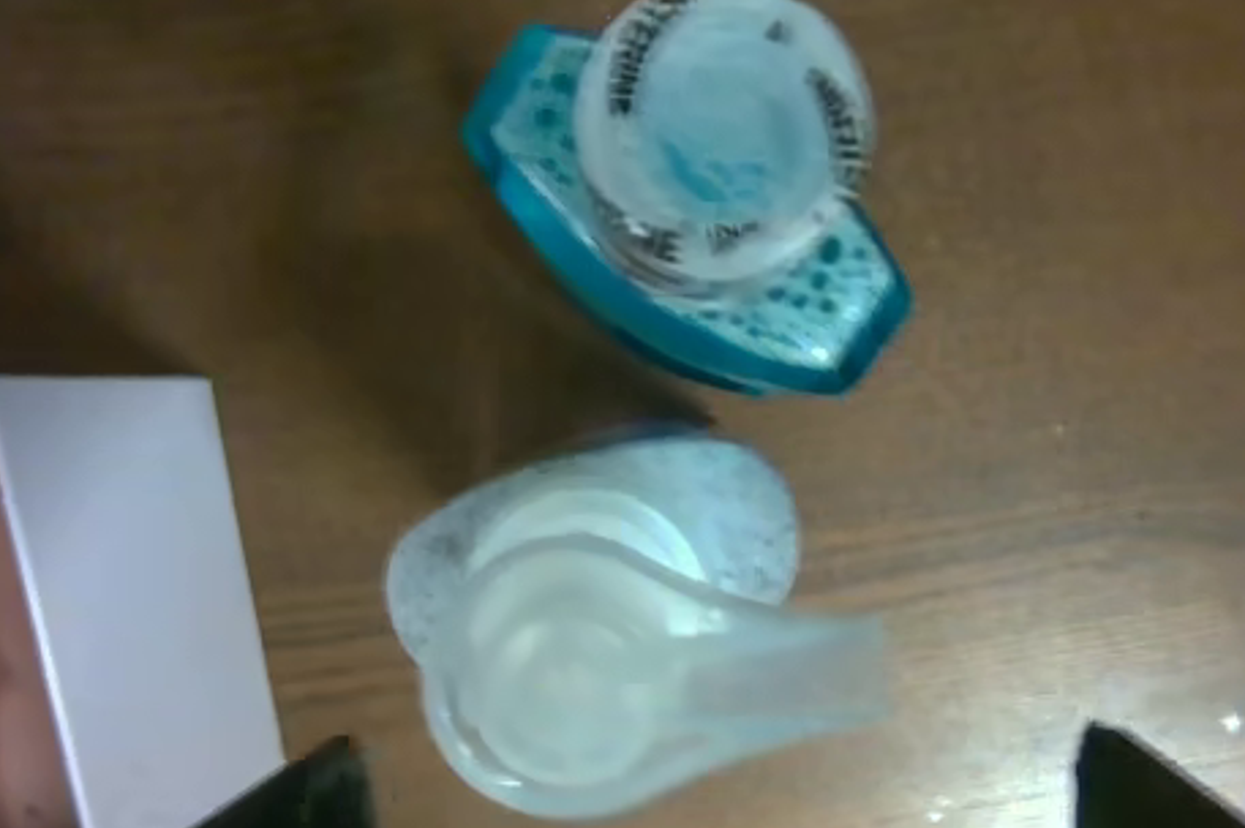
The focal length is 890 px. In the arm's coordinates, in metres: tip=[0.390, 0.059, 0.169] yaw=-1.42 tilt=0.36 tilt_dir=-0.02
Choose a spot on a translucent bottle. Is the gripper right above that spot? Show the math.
Translucent bottle: pixel (603, 644)
Spot straight below the gripper: (682, 745)
Error right in the image ≈ -0.010 m
Error up in the image ≈ 0.012 m
Image right, in the arm's axes = (cos(yaw), sin(yaw)) = (cos(-1.42), sin(-1.42)) = (0.150, -0.989)
Image up, in the arm's axes = (-sin(yaw), cos(yaw)) = (0.989, 0.150)
Move = error right * image right + error up * image up = -0.010 * (0.150, -0.989) + 0.012 * (0.989, 0.150) = (0.010, 0.012) m
Goal = tip + move = (0.390, 0.059) + (0.010, 0.012) = (0.400, 0.071) m
Distance to move = sqrt(0.010^2 + 0.012^2) = 0.016 m
Lined up (within 0.02 m)? 0.016 < 0.02, so yes
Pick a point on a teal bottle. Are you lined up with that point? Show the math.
Teal bottle: pixel (704, 178)
Spot straight below the gripper: (682, 745)
Error right in the image ≈ 0.001 m
Error up in the image ≈ 0.065 m
Image right, in the arm's axes = (cos(yaw), sin(yaw)) = (cos(-1.42), sin(-1.42)) = (0.150, -0.989)
Image up, in the arm's axes = (-sin(yaw), cos(yaw)) = (0.989, 0.150)
Move = error right * image right + error up * image up = 0.001 * (0.150, -0.989) + 0.065 * (0.989, 0.150) = (0.064, 0.009) m
Goal = tip + move = (0.390, 0.059) + (0.064, 0.009) = (0.454, 0.068) m
Distance to move = sqrt(0.064^2 + 0.009^2) = 0.065 m
Lined up (within 0.02 m)? 0.065 >= 0.02, so no
